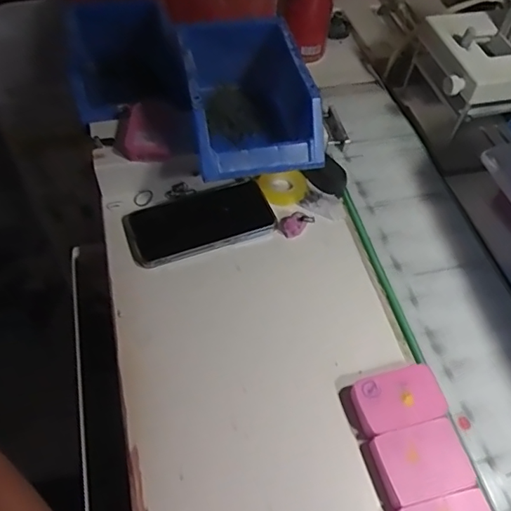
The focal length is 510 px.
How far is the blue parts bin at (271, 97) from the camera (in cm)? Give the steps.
Opposite edges: (241, 20), (260, 174)
True span across the line of sight ≈ 15.9 cm
Apparent span = √((260 − 241)² + (174 − 20)²) = 155 px
Distance = focal length × true span ÷ apparent span = 510 × 15.9 ÷ 155 = 52.3 cm
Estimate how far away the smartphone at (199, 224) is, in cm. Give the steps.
Opposite edges: (127, 242), (267, 201)
True span across the line of sight ≈ 15.2 cm
Apparent span = √((267 − 127)² + (242 − 201)²) = 146 px
Distance = focal length × true span ÷ apparent span = 510 × 15.2 ÷ 146 = 53.1 cm
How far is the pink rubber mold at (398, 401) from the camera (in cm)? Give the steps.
Opposite edges: (353, 424), (444, 396)
True span across the line of sight ≈ 8.0 cm
Apparent span = √((444 − 353)² + (424 − 396)²) = 95 px
Distance = focal length × true span ÷ apparent span = 510 × 8.0 ÷ 95 = 42.9 cm
